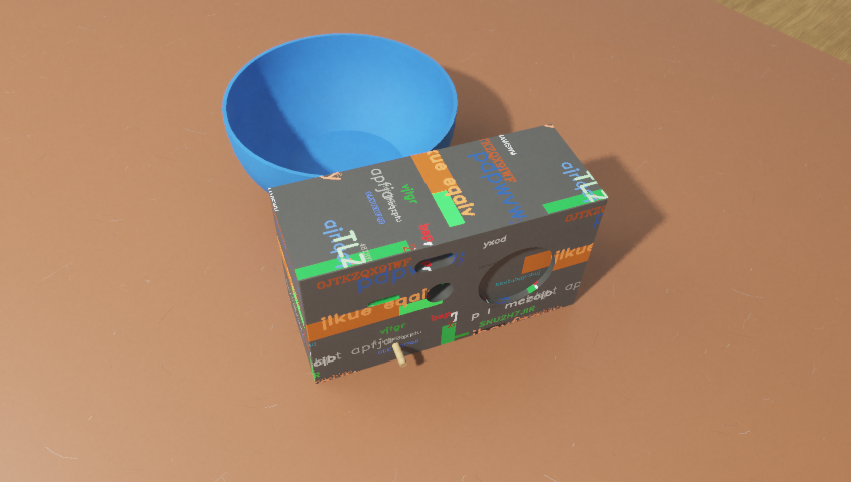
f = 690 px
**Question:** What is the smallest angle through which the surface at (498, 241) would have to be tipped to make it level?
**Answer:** 90 degrees.

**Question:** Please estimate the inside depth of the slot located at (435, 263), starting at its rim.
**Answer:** 0.6 cm.

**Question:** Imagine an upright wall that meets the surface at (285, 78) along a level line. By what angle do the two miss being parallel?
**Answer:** 15 degrees.

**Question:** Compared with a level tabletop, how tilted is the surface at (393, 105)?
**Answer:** 53 degrees.

